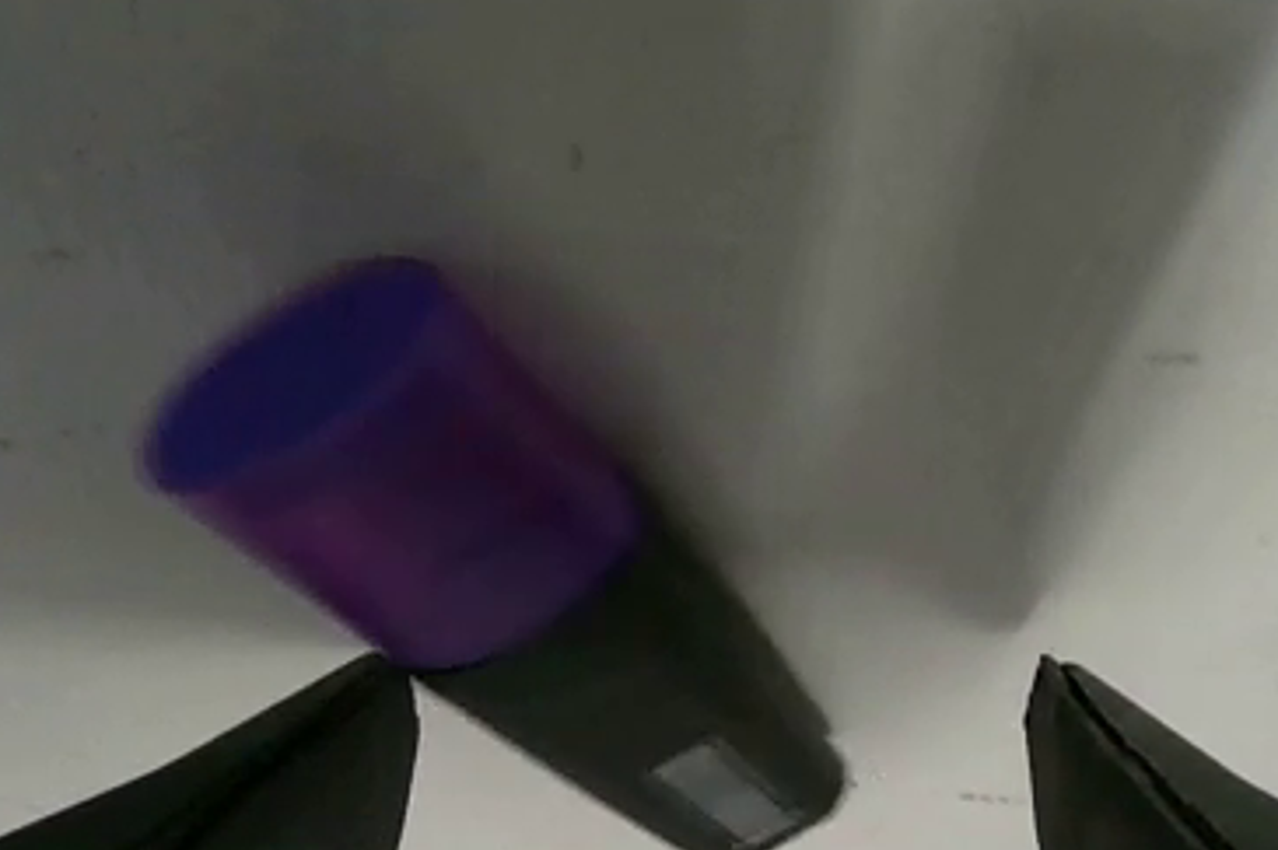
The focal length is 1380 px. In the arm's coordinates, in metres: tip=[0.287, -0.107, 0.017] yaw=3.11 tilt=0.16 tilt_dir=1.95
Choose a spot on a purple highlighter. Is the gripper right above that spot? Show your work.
Purple highlighter: at (365, 438)
Where the gripper would land: (716, 680)
Error right in the picture ≈ -0.024 m
Error up in the picture ≈ 0.054 m
Picture right, in the arm's axes = (cos(yaw), sin(yaw)) = (cos(3.11), sin(3.11)) = (-1.000, 0.032)
Picture up, in the arm's axes = (-sin(yaw), cos(yaw)) = (-0.032, -1.000)
Move = error right * picture right + error up * picture up = -0.024 * (-1.000, 0.032) + 0.054 * (-0.032, -1.000) = (0.022, -0.055) m
Goal = tip + move = (0.287, -0.107) + (0.022, -0.055) = (0.309, -0.162) m
Length of the move = sqrt(0.022^2 + (-0.055)^2) = 0.059 m
Lined up (within 0.02 m)? 0.059 >= 0.02, so no
